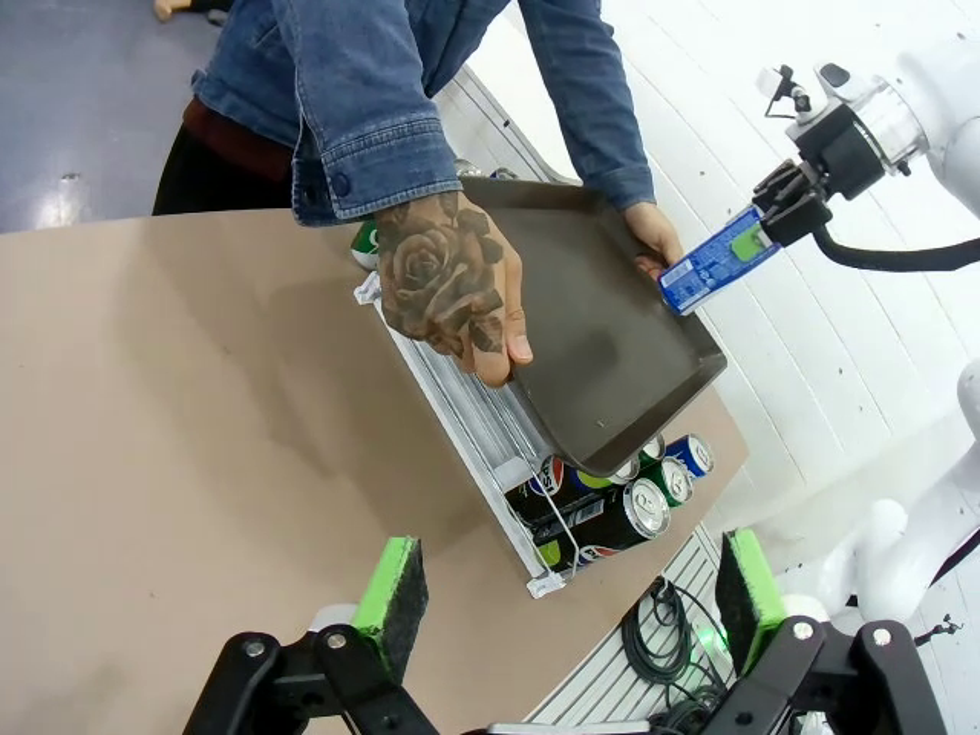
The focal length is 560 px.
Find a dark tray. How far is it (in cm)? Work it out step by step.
Location: (617, 366)
Opposite edges: (471, 180), (661, 428)
Span in pixels = √((661 − 471)² + (428 − 180)²) = 312 px
True span ≈ 30.6 cm
Distance = focal length × true span / span in pixels = 560 × 30.6 / 312 = 54.9 cm
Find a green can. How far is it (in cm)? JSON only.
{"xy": [668, 473], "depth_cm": 52.7}
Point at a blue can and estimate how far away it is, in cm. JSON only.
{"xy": [726, 256], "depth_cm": 50.2}
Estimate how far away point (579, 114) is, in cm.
67.8
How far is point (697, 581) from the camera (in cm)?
93.9
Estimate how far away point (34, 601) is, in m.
0.261
